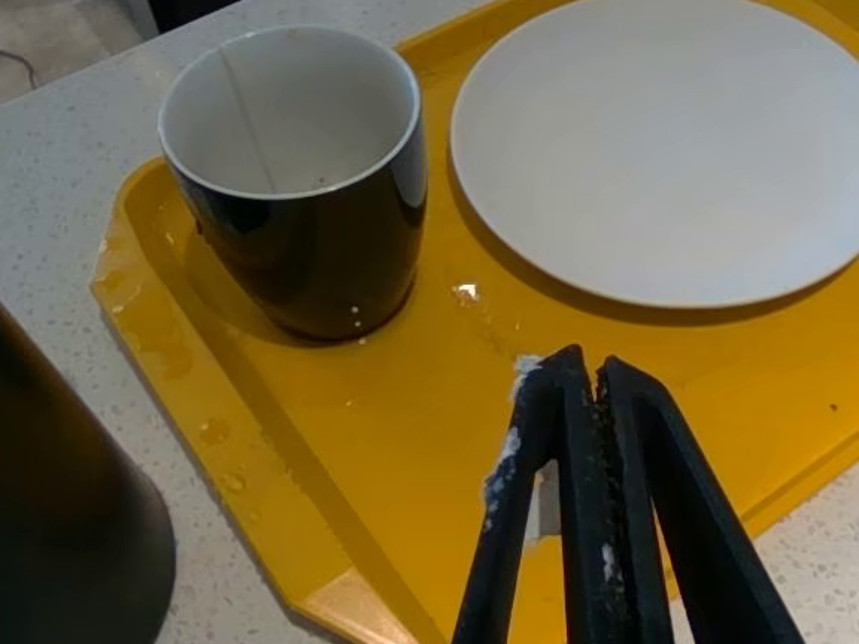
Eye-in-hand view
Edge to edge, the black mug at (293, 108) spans 3.3 inches.
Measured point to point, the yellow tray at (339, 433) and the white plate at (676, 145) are 8.3 inches apart.
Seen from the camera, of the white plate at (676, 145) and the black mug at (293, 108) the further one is the white plate.
